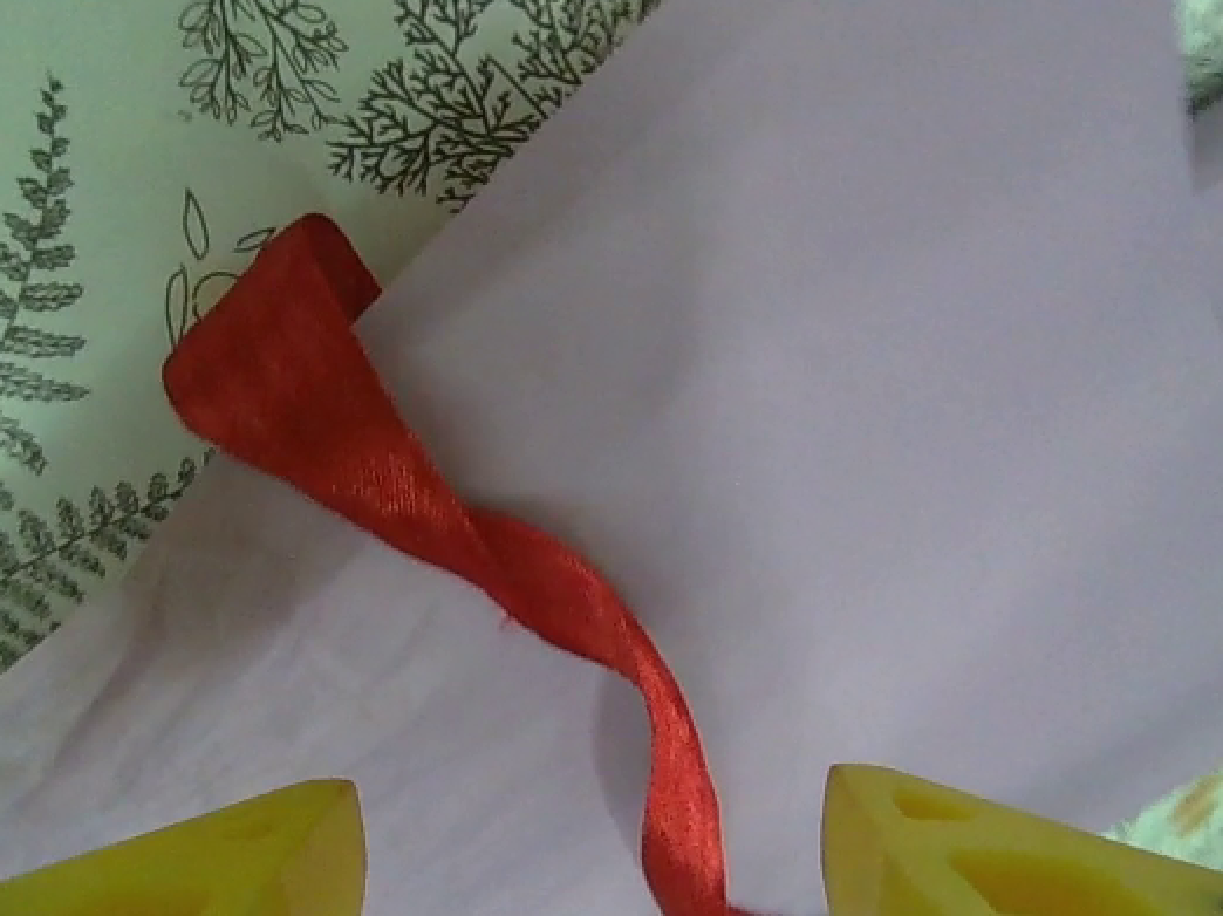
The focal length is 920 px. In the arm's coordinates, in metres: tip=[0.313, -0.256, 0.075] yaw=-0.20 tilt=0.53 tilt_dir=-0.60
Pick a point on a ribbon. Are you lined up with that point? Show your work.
Ribbon: at (422, 507)
Spot straight below the gripper: (436, 577)
Error right in the picture ≈ -0.003 m
Error up in the picture ≈ 0.021 m
Picture right, in the arm's axes = (cos(yaw), sin(yaw)) = (cos(-0.20), sin(-0.20)) = (0.980, -0.199)
Picture up, in the arm's axes = (-sin(yaw), cos(yaw)) = (0.199, 0.980)
Move = error right × picture right + error up × picture up = -0.003 × (0.980, -0.199) + 0.021 × (0.199, 0.980) = (0.001, 0.021) m
New position = tip + move = (0.313, -0.256) + (0.001, 0.021) = (0.314, -0.235) m
Distance to move = √(0.001² + 0.021²) = 0.021 m
Lined up (within 0.02 m)? 0.021 ≥ 0.02, so no
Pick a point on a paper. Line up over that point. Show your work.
Paper: at (863, 383)
Spot straight below the gripper: (436, 577)
Error right in the picture ≈ 0.074 m
Error up in the picture ≈ 0.008 m
Picture right, in the arm's axes = (cos(yaw), sin(yaw)) = (cos(-0.20), sin(-0.20)) = (0.980, -0.199)
Picture up, in the arm's axes = (-sin(yaw), cos(yaw)) = (0.199, 0.980)
Move = error right × picture right + error up × picture up = 0.074 × (0.980, -0.199) + 0.008 × (0.199, 0.980) = (0.074, -0.007) m
New position = tip + move = (0.313, -0.256) + (0.074, -0.007) = (0.387, -0.263) m
Distance to move = √(0.074² + (-0.007)²) = 0.074 m
Already lined up (within 0.02 m)? 0.074 ≥ 0.02, so no
